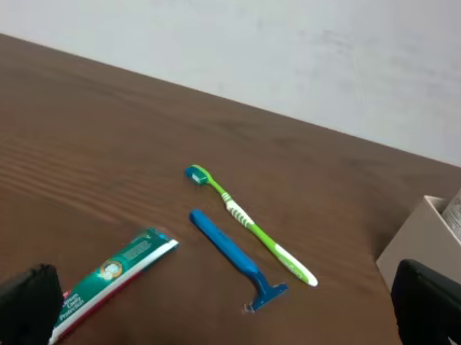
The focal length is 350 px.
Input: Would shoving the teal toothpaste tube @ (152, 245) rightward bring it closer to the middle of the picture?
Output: Yes.
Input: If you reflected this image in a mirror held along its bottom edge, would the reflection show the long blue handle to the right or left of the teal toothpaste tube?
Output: Right.
